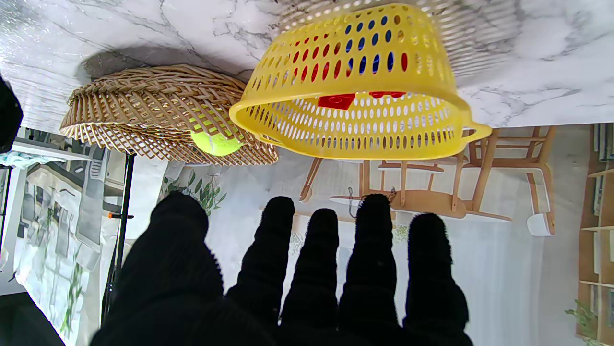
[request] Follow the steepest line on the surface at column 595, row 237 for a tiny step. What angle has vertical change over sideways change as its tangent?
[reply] 87°
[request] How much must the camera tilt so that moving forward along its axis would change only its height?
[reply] 82°
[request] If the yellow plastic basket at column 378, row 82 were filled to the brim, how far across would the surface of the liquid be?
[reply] 166 mm
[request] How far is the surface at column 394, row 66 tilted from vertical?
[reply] 17°
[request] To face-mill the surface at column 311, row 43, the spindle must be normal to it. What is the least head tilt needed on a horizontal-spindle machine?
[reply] 23°
